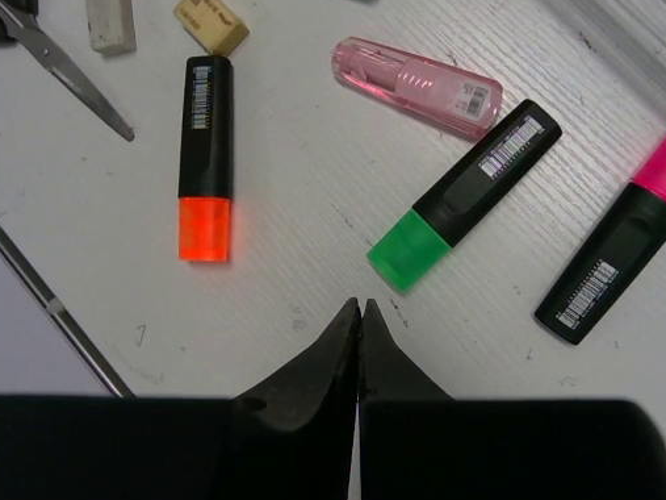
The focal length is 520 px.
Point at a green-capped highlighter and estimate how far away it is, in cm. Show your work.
Location: (439, 220)
Edges: (382, 276), (546, 113)
Apparent span = √((546 − 382)² + (276 − 113)²) = 231 px
Physical span ≈ 10.5 cm
Distance = focal length × physical span ÷ apparent span = 520 × 10.5 ÷ 231 = 23.6 cm
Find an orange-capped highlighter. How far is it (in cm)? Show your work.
Location: (205, 180)
Edges: (204, 261), (207, 57)
Apparent span = √((207 − 204)² + (261 − 57)²) = 204 px
Physical span ≈ 10.4 cm
Distance = focal length × physical span ÷ apparent span = 520 × 10.4 ÷ 204 = 26.5 cm
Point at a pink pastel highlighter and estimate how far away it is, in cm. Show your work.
Location: (463, 100)
Edges: (332, 58), (498, 114)
Apparent span = √((498 − 332)² + (114 − 58)²) = 175 px
Physical span ≈ 8.5 cm
Distance = focal length × physical span ÷ apparent span = 520 × 8.5 ÷ 175 = 25.3 cm
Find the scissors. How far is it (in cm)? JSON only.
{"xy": [7, 5], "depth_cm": 29.1}
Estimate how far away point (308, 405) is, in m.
0.076
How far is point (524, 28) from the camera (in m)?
0.242
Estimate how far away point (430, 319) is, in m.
0.253
